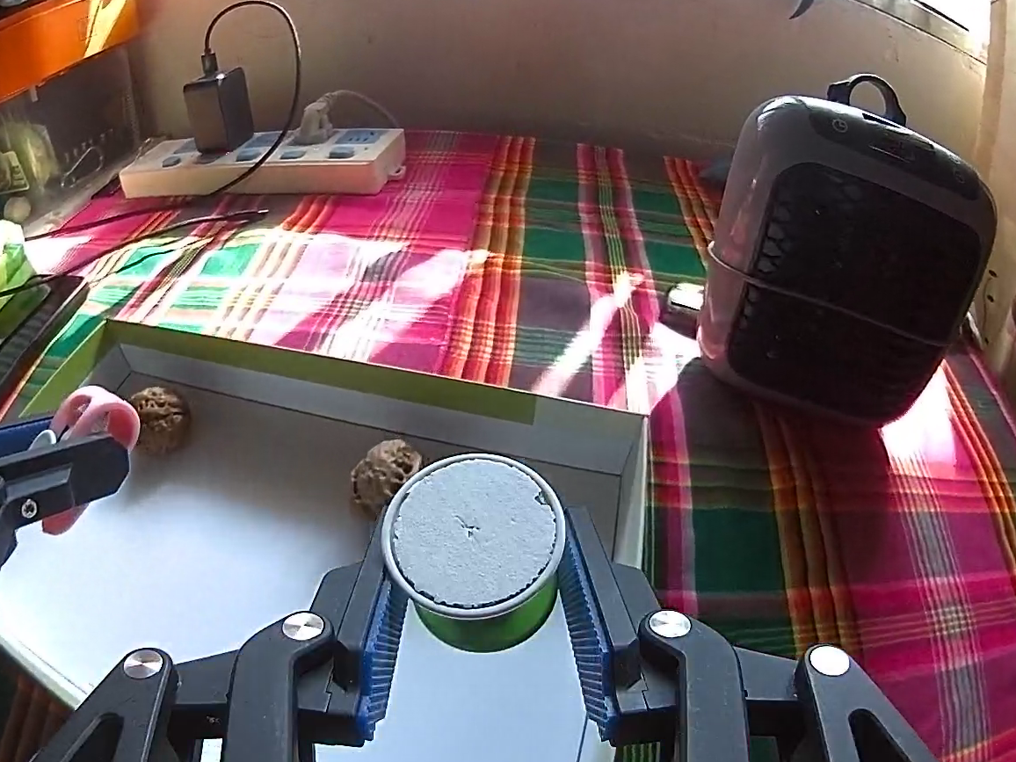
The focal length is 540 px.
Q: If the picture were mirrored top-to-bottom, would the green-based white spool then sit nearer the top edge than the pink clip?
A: yes
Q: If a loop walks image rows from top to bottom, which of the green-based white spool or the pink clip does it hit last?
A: the green-based white spool
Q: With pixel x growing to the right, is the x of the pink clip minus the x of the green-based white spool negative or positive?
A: negative
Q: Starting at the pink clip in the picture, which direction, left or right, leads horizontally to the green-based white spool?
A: right
